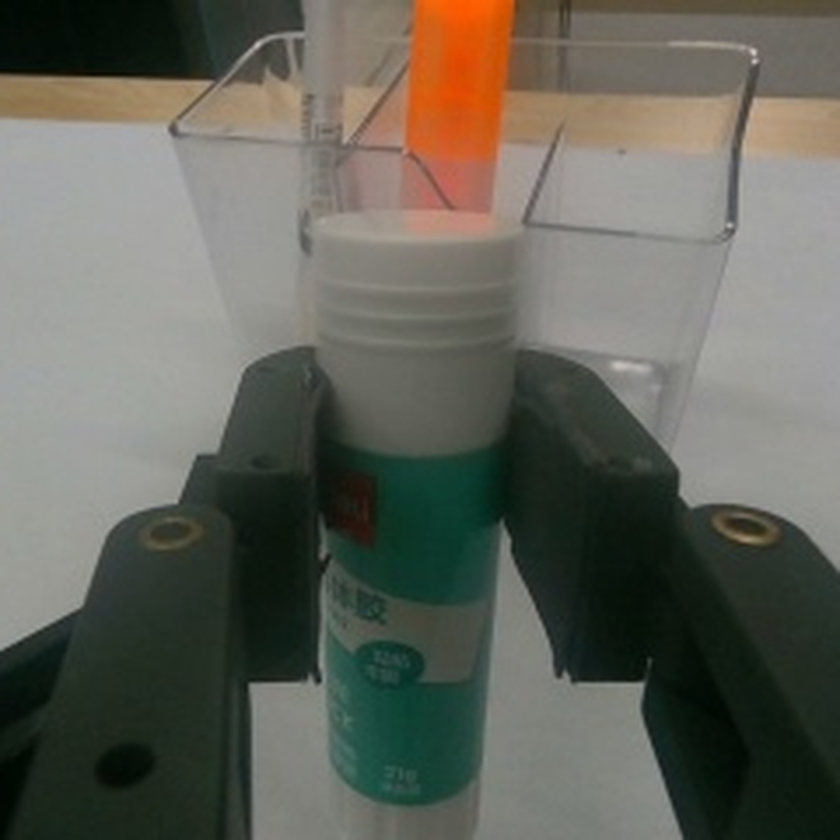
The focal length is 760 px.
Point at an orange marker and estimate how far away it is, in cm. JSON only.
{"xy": [467, 61], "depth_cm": 18.4}
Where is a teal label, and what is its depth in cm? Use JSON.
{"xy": [407, 505], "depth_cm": 9.6}
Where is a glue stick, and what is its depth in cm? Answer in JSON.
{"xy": [414, 267], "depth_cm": 8.8}
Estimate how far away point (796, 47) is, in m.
1.820
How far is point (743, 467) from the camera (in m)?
0.219
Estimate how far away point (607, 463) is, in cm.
7.7
